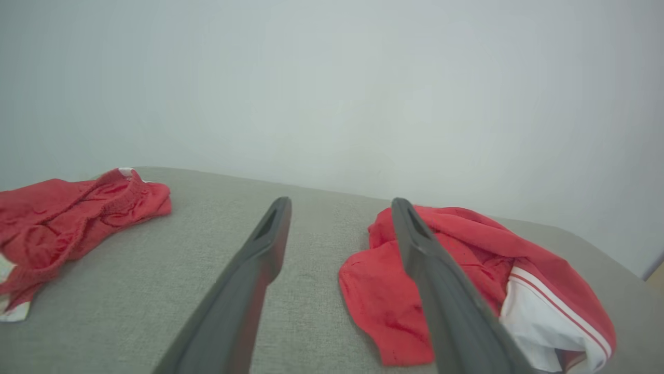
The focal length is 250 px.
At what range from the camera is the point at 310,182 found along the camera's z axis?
2.288 ft

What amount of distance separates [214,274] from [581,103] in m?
0.97

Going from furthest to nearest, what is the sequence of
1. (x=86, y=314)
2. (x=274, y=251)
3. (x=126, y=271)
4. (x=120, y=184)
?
(x=120, y=184) → (x=126, y=271) → (x=86, y=314) → (x=274, y=251)

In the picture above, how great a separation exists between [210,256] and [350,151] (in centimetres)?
47.2

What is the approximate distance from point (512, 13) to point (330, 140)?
522 mm

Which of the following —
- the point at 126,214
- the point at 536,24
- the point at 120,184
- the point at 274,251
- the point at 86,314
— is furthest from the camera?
the point at 536,24

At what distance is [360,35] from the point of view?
1.856ft

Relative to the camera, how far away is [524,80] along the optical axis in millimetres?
634

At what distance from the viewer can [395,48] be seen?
582mm

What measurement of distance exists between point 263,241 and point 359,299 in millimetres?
203

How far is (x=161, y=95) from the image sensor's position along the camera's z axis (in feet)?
1.90

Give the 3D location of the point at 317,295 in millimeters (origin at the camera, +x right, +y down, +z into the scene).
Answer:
(-16, 102, 262)

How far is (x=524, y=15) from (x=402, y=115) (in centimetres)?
36.1

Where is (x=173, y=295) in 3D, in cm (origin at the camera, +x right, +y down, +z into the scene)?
(-15.0, 9.1, 23.1)

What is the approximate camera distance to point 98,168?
63.0 centimetres

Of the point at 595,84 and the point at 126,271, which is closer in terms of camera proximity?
the point at 126,271

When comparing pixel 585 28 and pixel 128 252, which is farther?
pixel 585 28

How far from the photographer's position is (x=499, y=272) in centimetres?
28.1

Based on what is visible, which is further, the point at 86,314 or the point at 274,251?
the point at 86,314

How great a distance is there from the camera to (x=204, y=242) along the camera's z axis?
0.30 m

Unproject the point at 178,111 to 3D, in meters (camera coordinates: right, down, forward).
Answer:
(-0.374, -0.209, 0.595)

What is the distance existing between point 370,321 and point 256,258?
202 millimetres

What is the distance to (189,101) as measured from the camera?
23.16 inches
